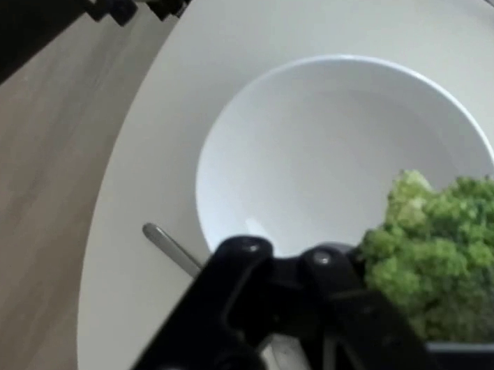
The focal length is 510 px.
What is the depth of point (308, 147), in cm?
34.2
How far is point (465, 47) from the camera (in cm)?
31.5
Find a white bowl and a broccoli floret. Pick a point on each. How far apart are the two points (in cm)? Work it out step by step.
White bowl: pixel (340, 119), depth: about 33.1 cm
Broccoli floret: pixel (451, 255), depth: about 12.1 cm
Difference across the image: about 5.8 cm
Depth difference = 33.1 - 12.1 = 21.0 cm
Straight-line distance = sqrt(difference across the image^2 + depth difference^2) = sqrt(5.8^2 + 21.0^2) = 21.8 cm
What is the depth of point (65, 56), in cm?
120.7
